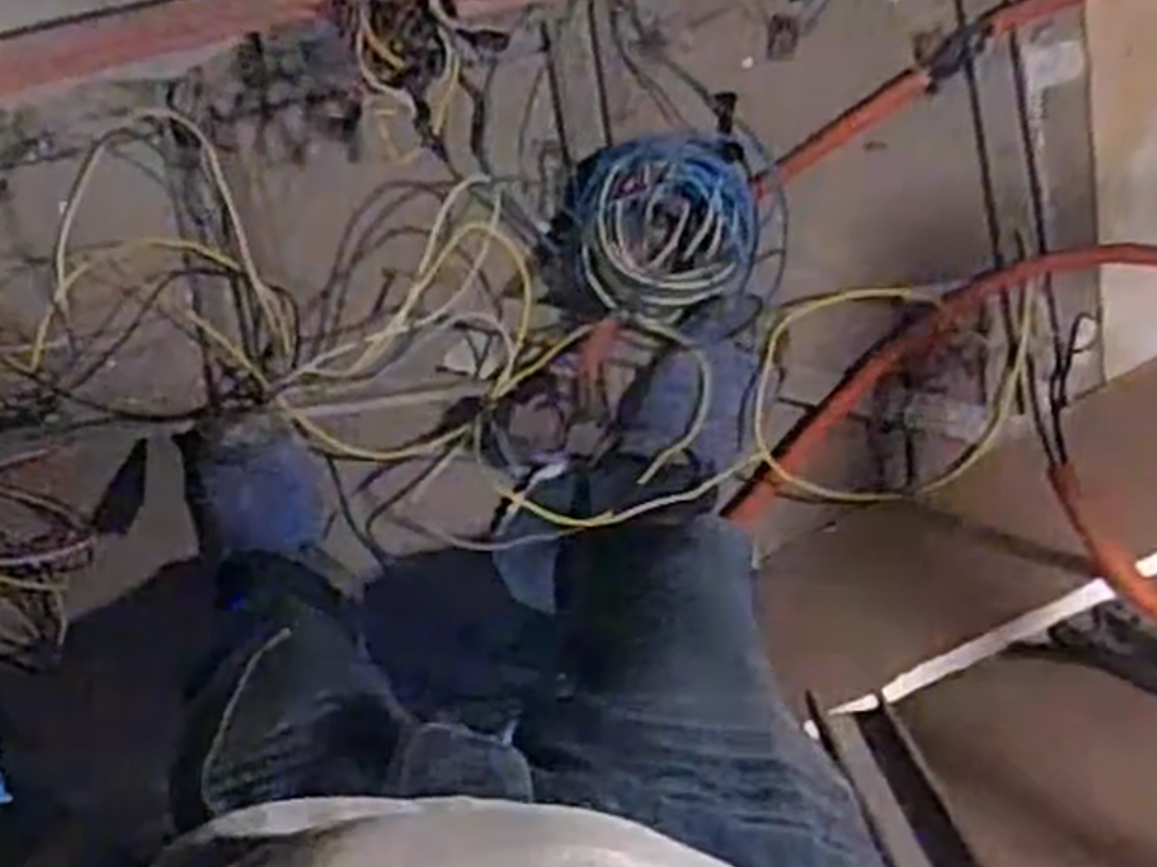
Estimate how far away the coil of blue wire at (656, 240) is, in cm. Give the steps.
Edge pixels: (553, 225), (761, 225)
True span ≈ 21.6 cm
Apparent span = 761 - 553 = 208 px
Focal length ≈ 1320 px
Depth = focal length × true span / apparent span = 1320 × 21.6 / 208 = 137.1 cm
